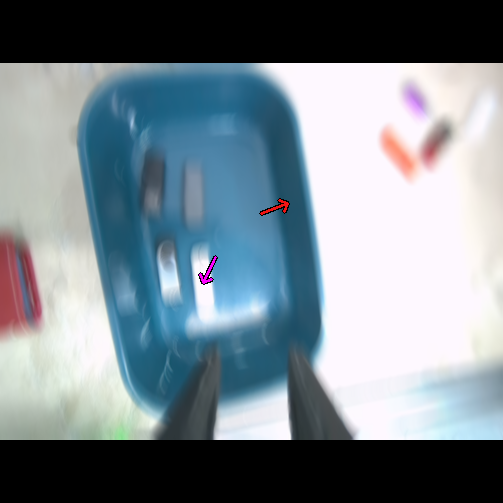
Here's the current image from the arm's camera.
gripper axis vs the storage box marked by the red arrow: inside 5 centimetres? yes
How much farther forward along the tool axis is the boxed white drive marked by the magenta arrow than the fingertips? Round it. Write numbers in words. eleven centimetres
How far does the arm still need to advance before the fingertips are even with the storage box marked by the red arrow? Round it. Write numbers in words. fifteen centimetres
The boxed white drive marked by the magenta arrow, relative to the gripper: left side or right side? left
